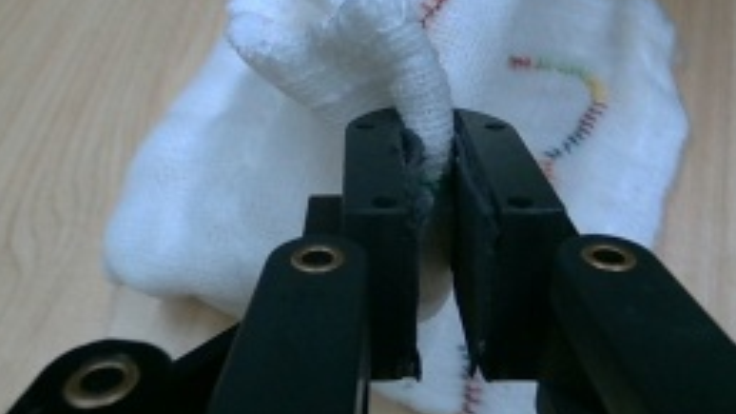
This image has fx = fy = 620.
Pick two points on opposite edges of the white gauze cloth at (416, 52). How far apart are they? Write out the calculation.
Actual span ≈ 15.4 cm
Opposite edges: (184, 92), (659, 12)
Apparent span = √((659 − 184)² + (92 − 12)²) = 482 px
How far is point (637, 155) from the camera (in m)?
0.18
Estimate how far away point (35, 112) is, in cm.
21.1
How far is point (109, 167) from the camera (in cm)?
19.7
